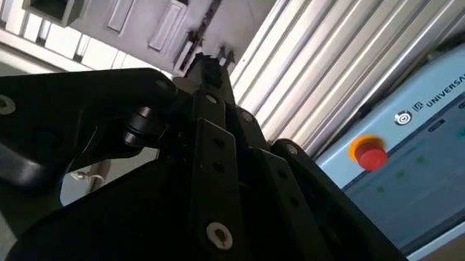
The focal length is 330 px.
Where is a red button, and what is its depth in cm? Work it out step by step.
Pixel: (371, 156)
Endpoints: (361, 143), (379, 167)
Apparent size = sqrt((379 - 361)^2 + (167 - 143)^2) = 30 px
True size ≈ 3.0 cm
Depth = focal length * true size / apparent size = 330 * 3.0 / 30 = 33.0 cm
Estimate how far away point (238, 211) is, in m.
0.072
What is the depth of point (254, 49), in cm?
33.8
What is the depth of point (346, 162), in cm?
36.4
